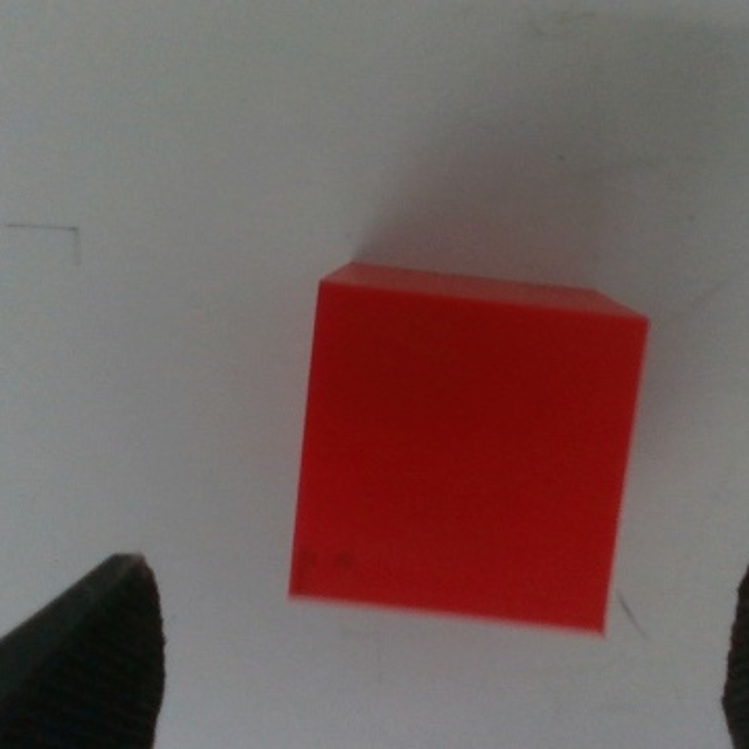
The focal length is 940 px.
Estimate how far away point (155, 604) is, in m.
0.118
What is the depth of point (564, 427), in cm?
13.9
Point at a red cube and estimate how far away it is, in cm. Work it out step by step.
Location: (475, 371)
Edge pixels: (307, 426), (625, 464)
Apparent size = sqrt((625 - 307)^2 + (464 - 426)^2) = 320 px
Physical size ≈ 4.8 cm
Distance = focal length * physical size / apparent size = 940 * 4.8 / 320 = 14.1 cm
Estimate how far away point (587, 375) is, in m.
0.138
